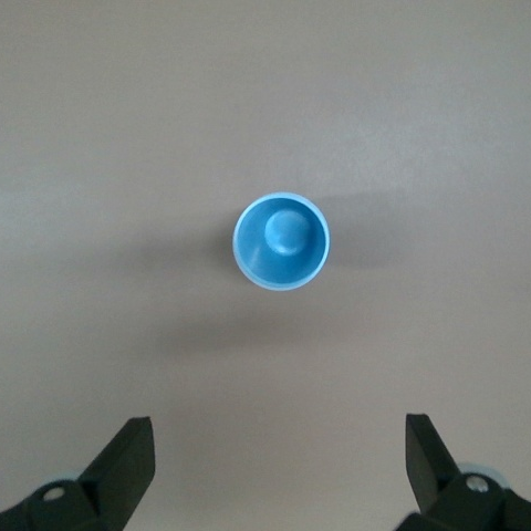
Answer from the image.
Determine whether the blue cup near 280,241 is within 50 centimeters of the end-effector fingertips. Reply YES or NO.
YES.
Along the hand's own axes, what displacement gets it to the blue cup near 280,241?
Left by 1.6 centimeters, up by 5.2 centimeters, forward by 30.3 centimeters.
